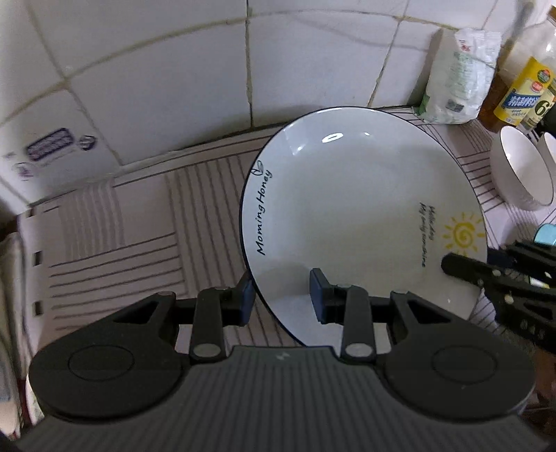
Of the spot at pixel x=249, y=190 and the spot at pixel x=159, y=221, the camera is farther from the spot at pixel x=159, y=221.
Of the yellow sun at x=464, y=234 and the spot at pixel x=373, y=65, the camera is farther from the spot at pixel x=373, y=65.
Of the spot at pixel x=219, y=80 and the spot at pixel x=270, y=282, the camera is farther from the spot at pixel x=219, y=80.
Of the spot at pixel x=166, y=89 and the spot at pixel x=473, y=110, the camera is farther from the spot at pixel x=473, y=110.
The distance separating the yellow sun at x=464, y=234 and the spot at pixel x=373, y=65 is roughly 18 cm.
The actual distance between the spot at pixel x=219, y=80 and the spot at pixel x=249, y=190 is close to 10 cm.
